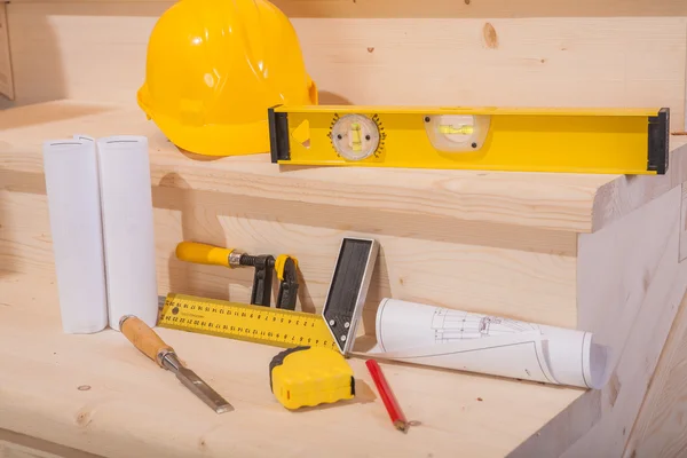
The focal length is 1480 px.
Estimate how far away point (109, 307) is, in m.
1.466
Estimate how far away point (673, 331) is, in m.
1.531
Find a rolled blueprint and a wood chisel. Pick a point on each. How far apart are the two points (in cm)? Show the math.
Rolled blueprint: at (487, 345), depth ≈ 130.8 cm
Wood chisel: at (170, 361), depth ≈ 134.6 cm
Difference across the image ≈ 28.6 cm
Depth difference = 134.6 − 130.8 = 3.8 cm
Total distance = √(difference across the image² + depth difference²) = √(28.6² + 3.8²) = 28.9 cm
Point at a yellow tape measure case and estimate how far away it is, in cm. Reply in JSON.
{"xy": [310, 377], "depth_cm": 126.3}
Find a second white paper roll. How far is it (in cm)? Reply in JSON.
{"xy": [127, 228], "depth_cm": 142.9}
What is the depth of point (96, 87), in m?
1.901
